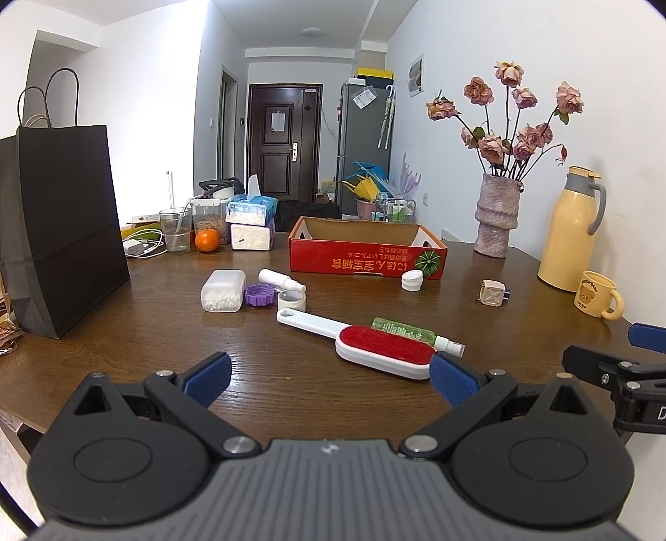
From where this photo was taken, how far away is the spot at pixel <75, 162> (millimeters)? Approx. 359 millimeters.
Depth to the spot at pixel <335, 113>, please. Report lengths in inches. Approx. 173.8 inches.
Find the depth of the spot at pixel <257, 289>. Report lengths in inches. Approx. 20.4 inches.
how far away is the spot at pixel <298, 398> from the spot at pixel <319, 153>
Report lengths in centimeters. Approx. 485.5 centimeters.
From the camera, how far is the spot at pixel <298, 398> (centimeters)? Approx. 31.5 centimeters.
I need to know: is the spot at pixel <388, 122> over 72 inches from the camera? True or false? True.
